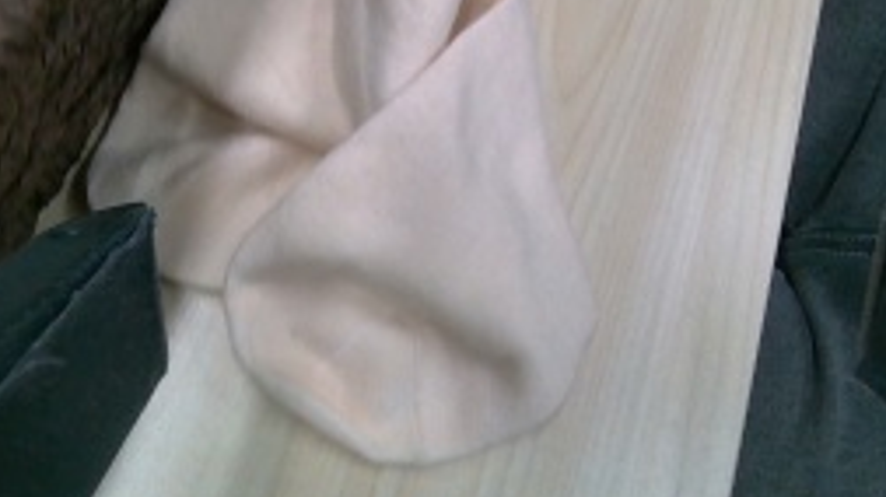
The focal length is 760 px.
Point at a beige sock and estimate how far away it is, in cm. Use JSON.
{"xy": [425, 306], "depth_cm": 16.1}
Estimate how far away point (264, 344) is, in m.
0.17
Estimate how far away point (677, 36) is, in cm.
22.1
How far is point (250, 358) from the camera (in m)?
0.16
